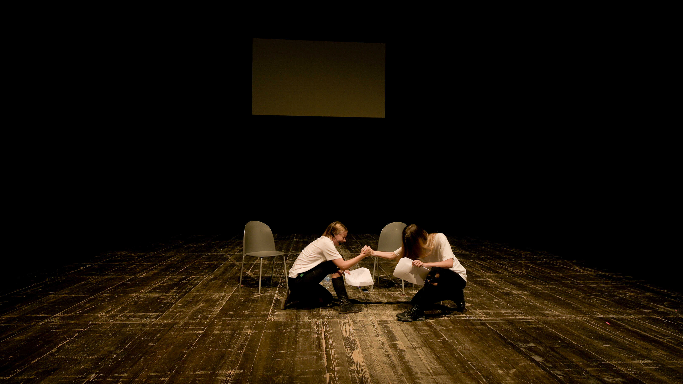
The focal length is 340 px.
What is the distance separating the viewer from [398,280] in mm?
3771

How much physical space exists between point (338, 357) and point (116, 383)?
1.14m

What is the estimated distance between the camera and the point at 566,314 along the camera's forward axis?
2.69 m

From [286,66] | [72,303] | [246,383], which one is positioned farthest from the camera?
[286,66]

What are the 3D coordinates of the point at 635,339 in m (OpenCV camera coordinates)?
(1.93, 0.97, 2.22)

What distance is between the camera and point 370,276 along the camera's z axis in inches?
110

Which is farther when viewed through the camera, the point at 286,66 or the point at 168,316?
the point at 286,66

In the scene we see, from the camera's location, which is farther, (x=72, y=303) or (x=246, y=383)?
(x=72, y=303)

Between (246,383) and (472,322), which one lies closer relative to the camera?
(246,383)

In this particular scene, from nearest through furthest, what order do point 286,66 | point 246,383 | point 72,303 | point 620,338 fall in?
point 246,383 < point 620,338 < point 72,303 < point 286,66

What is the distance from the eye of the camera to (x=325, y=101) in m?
7.24

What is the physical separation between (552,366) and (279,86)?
264 inches

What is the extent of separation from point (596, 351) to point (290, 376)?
1.83 m

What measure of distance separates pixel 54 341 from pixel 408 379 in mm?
2226

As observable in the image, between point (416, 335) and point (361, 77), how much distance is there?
240 inches

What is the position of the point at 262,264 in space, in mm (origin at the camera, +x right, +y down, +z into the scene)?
(-1029, 936, 4375)

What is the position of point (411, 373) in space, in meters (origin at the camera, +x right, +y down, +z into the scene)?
(0.37, 0.97, 1.80)

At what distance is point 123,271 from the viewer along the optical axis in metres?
4.11

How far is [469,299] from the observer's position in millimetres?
3107

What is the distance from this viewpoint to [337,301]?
300 centimetres

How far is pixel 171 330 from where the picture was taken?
92.1 inches

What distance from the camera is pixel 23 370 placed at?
180cm

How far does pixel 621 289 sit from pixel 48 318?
5120 millimetres
